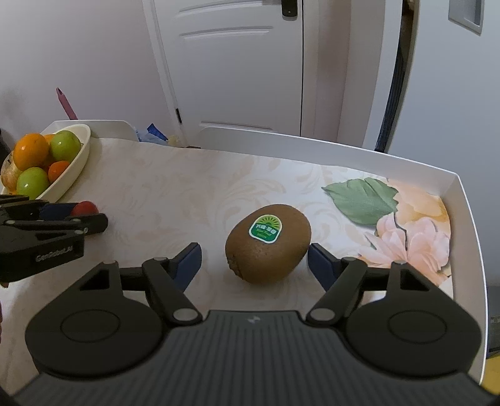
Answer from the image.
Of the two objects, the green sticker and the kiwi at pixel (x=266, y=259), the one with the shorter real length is the green sticker.
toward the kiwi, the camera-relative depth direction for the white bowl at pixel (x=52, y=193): closer
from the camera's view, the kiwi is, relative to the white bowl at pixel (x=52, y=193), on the right.
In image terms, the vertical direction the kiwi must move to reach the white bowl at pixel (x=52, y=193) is up.
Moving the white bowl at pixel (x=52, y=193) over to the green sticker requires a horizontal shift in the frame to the right.
